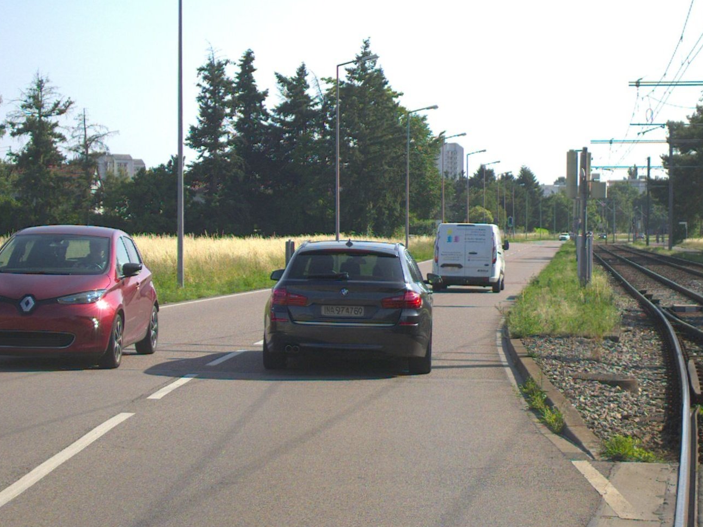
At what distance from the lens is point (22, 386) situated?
17351 mm

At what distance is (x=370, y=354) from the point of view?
19322 mm

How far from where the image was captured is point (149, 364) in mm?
21075

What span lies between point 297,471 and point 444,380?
8.36 meters

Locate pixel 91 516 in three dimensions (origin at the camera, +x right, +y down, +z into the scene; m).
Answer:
(-1.35, 1.31, 9.71)

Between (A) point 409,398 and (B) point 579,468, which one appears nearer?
(B) point 579,468

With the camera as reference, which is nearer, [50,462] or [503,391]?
[50,462]

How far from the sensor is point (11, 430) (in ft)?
44.8

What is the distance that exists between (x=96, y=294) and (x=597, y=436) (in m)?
7.99

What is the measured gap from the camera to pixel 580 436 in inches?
561

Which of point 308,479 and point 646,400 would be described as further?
point 646,400

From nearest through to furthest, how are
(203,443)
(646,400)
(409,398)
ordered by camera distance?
(203,443), (409,398), (646,400)

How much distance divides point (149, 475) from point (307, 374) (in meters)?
8.93

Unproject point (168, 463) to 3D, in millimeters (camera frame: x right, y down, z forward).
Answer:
(-1179, 1277, 12029)

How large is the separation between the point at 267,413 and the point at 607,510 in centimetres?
586

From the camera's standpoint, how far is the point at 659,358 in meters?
25.6

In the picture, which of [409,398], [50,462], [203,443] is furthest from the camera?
[409,398]

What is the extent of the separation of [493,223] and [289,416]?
37.6 meters

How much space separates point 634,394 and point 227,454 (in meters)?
7.27

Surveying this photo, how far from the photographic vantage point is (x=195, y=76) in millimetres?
45242

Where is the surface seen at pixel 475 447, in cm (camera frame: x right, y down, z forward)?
(89, 130, 1334)

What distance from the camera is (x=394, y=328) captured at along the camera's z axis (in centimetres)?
1933

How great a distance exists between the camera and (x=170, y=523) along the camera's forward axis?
9.57 meters
